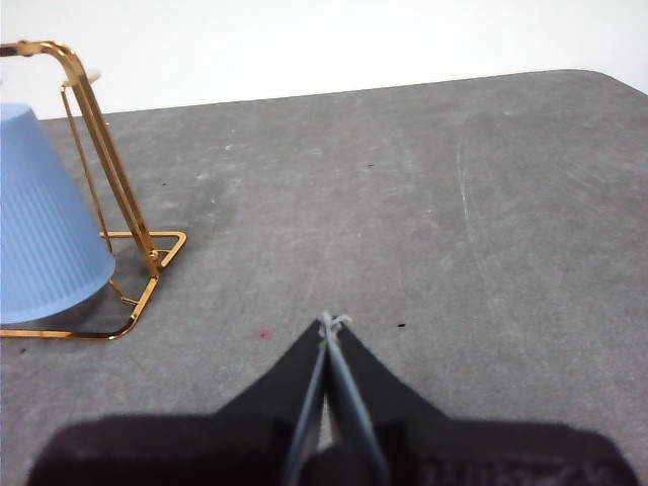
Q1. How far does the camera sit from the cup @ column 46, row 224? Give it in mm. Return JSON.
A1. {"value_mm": 256}

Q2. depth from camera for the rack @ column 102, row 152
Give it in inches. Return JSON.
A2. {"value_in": 11.4}

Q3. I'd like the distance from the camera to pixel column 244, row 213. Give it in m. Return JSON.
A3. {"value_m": 0.431}

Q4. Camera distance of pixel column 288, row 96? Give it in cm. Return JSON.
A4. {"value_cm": 72.7}

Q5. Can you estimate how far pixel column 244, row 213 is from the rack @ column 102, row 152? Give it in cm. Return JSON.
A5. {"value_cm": 15.6}

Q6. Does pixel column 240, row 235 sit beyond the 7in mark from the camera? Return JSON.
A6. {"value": true}

